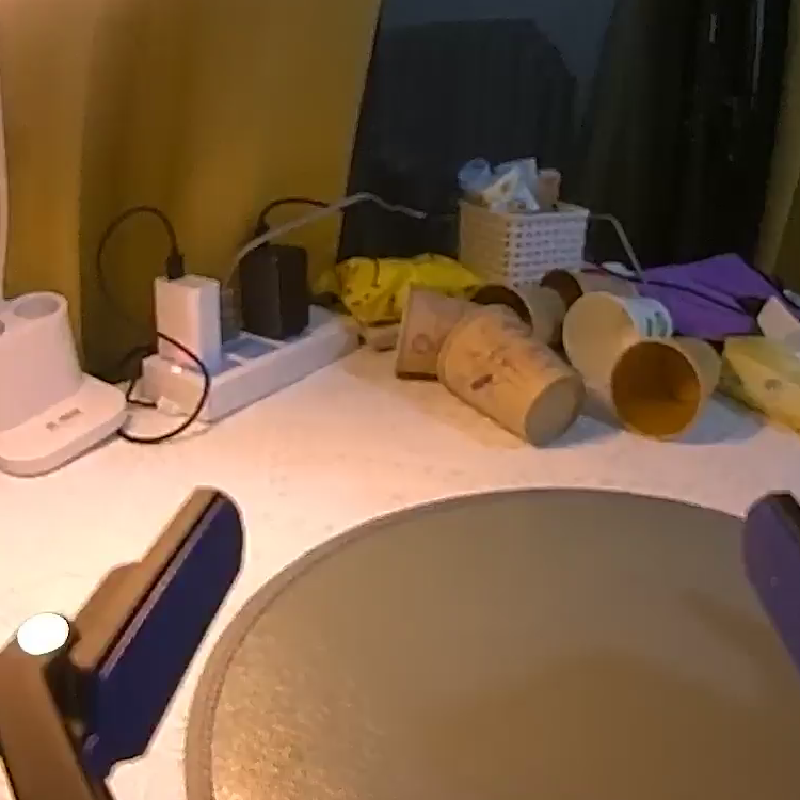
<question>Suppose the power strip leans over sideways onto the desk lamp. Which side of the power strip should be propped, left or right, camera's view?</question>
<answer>left</answer>
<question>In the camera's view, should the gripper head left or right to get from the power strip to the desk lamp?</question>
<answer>left</answer>
